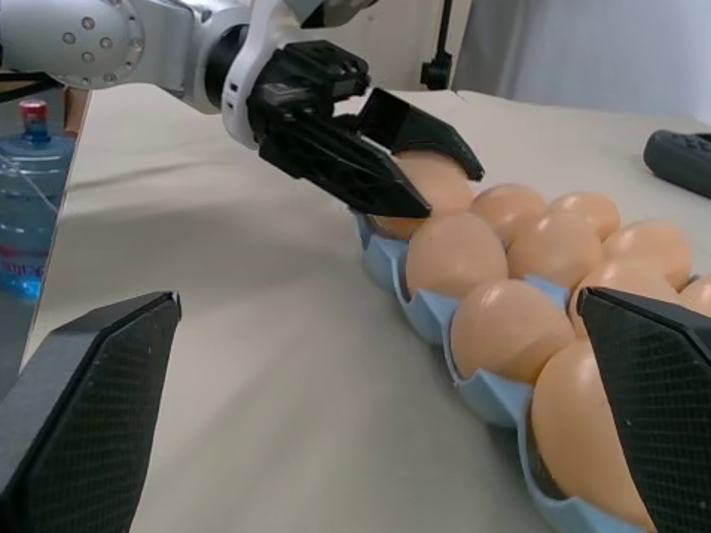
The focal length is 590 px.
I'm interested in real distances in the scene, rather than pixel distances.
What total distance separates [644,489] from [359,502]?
0.11 meters

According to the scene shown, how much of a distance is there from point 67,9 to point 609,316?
27.4 centimetres

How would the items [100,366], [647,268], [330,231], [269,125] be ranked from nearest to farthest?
1. [100,366]
2. [647,268]
3. [269,125]
4. [330,231]

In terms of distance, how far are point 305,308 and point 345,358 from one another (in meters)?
0.04

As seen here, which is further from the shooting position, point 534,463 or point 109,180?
point 109,180

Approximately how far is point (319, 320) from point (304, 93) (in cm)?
10.5

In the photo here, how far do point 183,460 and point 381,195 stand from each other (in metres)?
0.14

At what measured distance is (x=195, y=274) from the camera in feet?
0.89

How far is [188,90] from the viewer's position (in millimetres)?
310

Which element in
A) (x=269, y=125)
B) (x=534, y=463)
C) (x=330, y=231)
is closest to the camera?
(x=534, y=463)

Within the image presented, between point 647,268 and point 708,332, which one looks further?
point 647,268

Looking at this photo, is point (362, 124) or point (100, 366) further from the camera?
point (362, 124)

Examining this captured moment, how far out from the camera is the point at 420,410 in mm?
216

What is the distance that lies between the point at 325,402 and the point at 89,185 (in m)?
0.21

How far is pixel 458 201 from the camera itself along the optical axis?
277 millimetres

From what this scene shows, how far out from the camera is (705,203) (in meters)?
0.52

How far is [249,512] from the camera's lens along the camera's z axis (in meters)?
0.17

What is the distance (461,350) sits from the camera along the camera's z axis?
19.6 cm

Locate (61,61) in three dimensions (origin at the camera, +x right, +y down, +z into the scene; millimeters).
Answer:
(-140, -97, 275)

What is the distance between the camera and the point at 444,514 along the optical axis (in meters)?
0.18

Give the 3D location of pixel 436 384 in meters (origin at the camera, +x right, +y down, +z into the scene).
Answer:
(0.032, 0.046, 0.229)

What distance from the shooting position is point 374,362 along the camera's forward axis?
23.5 centimetres

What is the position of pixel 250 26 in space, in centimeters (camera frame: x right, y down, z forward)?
(-4.9, -11.3, 27.2)
